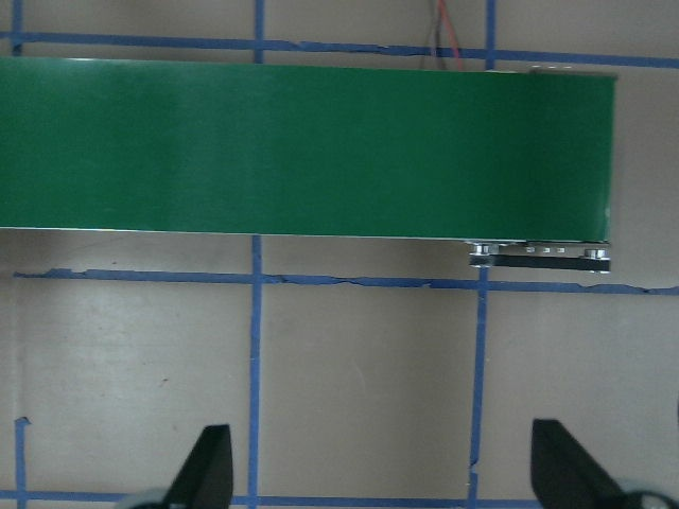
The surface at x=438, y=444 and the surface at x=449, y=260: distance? 200 millimeters
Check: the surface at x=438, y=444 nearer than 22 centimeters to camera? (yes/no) no
